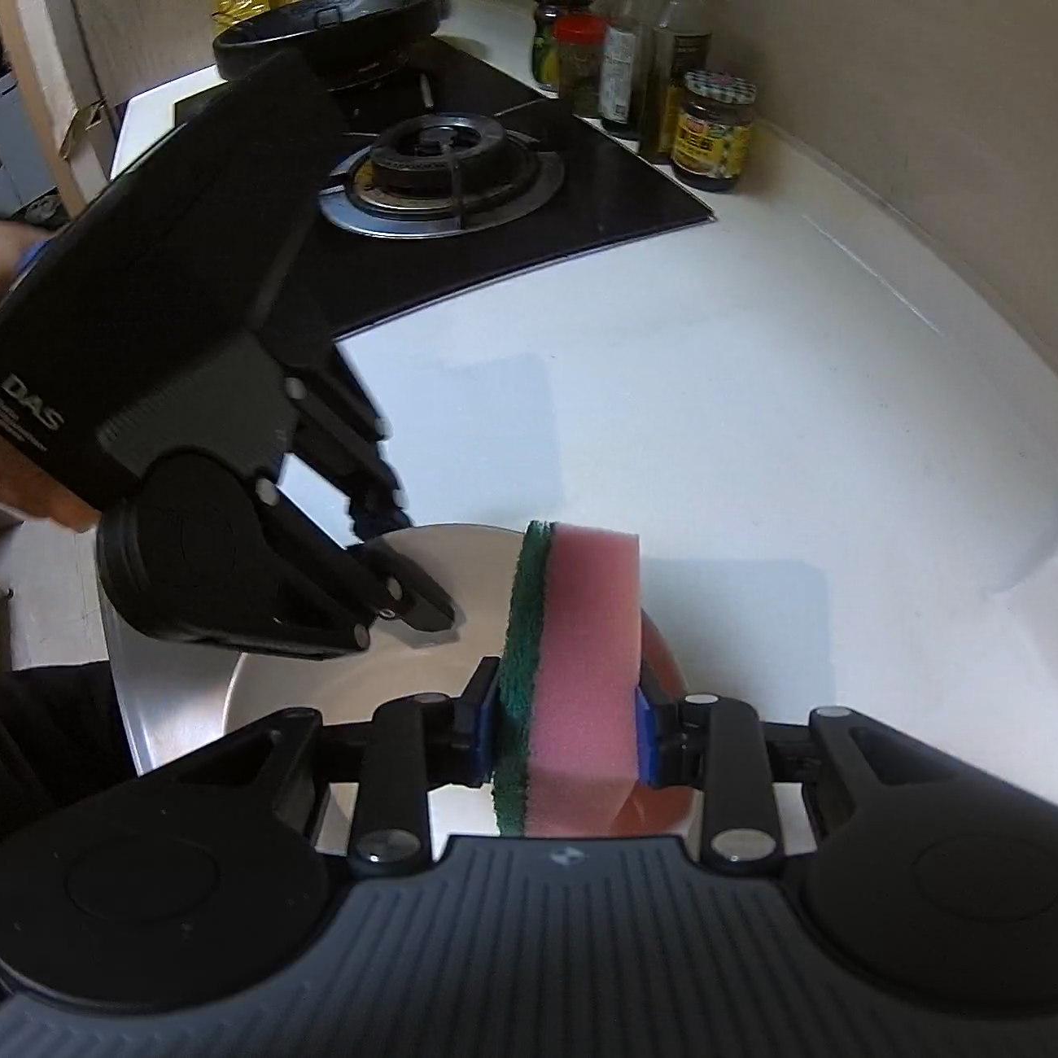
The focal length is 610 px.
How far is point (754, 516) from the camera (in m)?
0.297
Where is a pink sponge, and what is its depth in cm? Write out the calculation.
Pixel: (590, 648)
Edge pixels: (535, 679), (636, 684)
Size in pixels = sqrt((636 - 535)^2 + (684 - 679)^2) = 101 px
Real size ≈ 2.0 cm
Distance = focal length * real size / size in pixels = 610 * 2.0 / 101 = 12.1 cm
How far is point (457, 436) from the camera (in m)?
0.315
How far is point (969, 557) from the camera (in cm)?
28.6
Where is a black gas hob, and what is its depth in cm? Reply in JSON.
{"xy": [604, 196], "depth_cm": 42.2}
